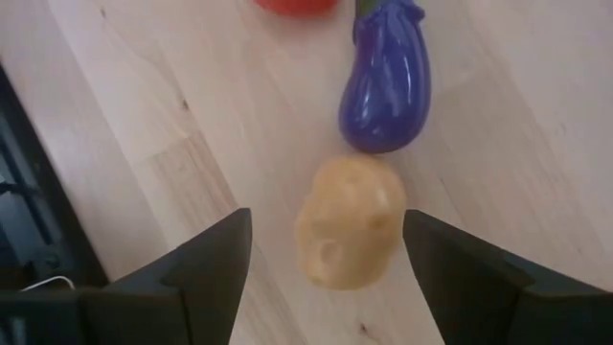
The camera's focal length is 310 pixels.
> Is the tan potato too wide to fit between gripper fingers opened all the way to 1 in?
Yep.
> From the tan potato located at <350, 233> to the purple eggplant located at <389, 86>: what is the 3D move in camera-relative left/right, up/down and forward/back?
Right: 0.5 in, up: 2.1 in and back: 0.1 in.
